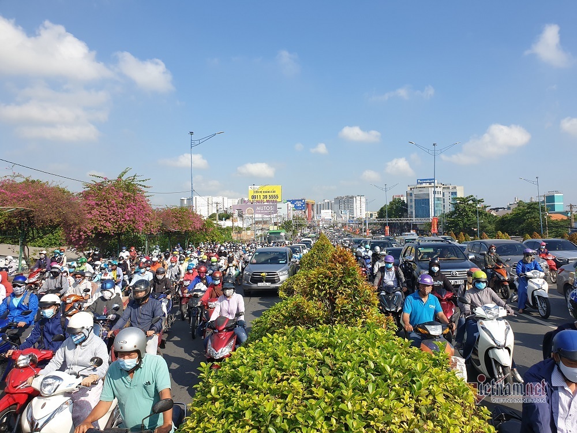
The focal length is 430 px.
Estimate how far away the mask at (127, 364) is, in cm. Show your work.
Edge pixels: (118, 363), (138, 362)
Physical size ≈ 15.9 cm
Size in pixels = √((138 - 118)² + (363 - 362)²) = 20 px
Depth = focal length × physical size / size in pixels = 430 × 15.9 / 20 = 341.9 cm
